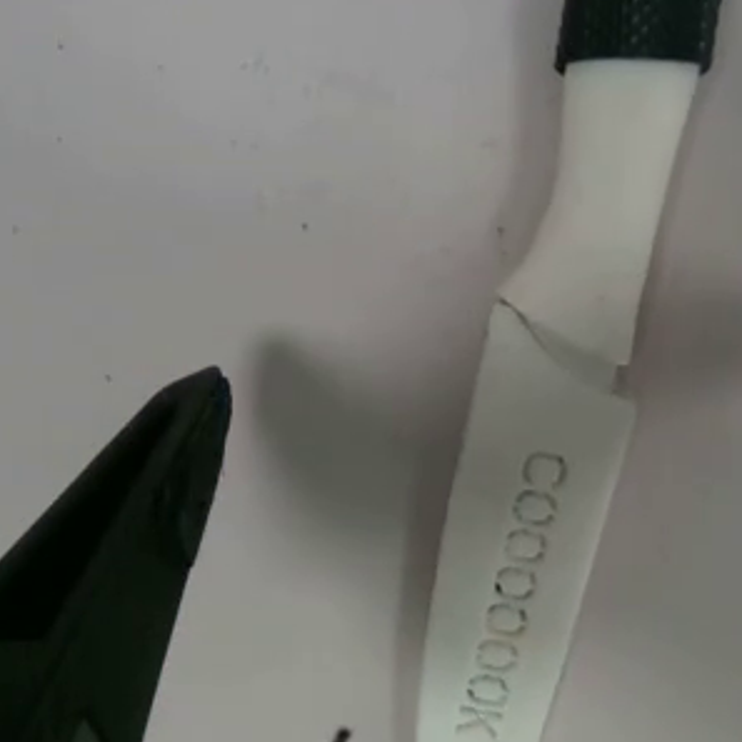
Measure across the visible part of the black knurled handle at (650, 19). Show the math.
Real span ≈ 2.3 cm
Edge pixels: (563, 19), (718, 19)
Span in the image = 718 − 563 = 155 px
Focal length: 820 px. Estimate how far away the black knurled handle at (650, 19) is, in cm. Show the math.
Distance from the camera = focal length × real span ÷ span in the image = 820 × 2.3 ÷ 155 = 12.2 cm
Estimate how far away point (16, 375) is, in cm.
14.4
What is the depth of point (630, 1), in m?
0.12
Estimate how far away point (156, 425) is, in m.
0.10
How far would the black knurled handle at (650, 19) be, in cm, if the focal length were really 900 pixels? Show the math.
Distance from the camera = focal length × real span ÷ span in the image = 900 × 2.3 ÷ 155 = 13.4 cm
